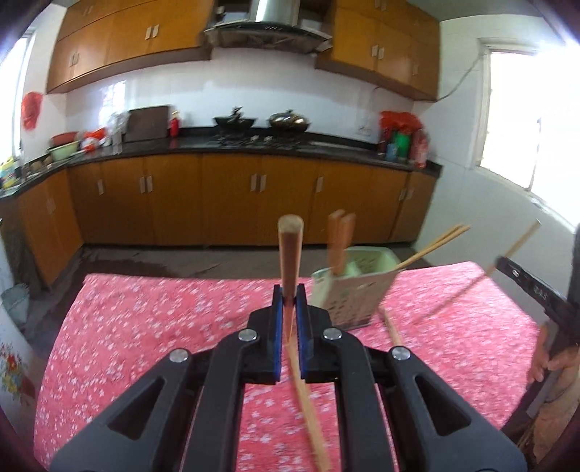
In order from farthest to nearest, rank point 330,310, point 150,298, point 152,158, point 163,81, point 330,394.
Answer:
1. point 163,81
2. point 152,158
3. point 150,298
4. point 330,310
5. point 330,394

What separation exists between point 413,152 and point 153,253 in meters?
2.405

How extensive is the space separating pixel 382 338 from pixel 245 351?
0.387 meters

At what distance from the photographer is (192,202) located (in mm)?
1385

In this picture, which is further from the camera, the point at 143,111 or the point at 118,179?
the point at 143,111

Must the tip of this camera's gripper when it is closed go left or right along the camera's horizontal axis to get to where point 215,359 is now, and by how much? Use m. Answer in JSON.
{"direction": "left", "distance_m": 0.023}

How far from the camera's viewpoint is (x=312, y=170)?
1.437 metres

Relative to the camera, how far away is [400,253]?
1912 millimetres

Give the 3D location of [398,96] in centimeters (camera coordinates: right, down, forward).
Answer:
(114.4, -145.4, 176.5)

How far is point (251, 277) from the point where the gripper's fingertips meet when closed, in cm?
135.6

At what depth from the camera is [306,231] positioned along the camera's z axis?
168.0cm

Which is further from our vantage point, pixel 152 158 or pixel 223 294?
pixel 152 158

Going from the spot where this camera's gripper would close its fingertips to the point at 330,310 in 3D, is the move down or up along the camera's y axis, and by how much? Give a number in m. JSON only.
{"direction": "down", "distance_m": 0.080}

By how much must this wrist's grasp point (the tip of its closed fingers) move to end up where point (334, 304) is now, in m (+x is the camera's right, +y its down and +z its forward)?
(0.069, 0.067, 0.193)

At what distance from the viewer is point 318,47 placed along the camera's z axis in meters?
1.254

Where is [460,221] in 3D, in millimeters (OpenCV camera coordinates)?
(1423, -128, 1443)

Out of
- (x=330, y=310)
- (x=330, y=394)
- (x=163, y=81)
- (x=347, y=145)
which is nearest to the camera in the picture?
(x=330, y=394)

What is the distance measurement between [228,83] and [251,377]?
2.014m

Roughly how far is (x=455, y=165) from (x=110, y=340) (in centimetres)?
224.0

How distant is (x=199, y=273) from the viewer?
55.09 inches

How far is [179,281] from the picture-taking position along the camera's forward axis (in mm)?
431

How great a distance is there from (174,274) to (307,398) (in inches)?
53.18

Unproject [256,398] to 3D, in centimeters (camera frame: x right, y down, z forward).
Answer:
(-4.5, 22.6, 25.0)

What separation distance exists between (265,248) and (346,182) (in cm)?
79.5

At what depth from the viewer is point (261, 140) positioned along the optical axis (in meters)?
1.457

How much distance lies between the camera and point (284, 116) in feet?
4.661

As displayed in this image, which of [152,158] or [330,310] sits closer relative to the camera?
[330,310]
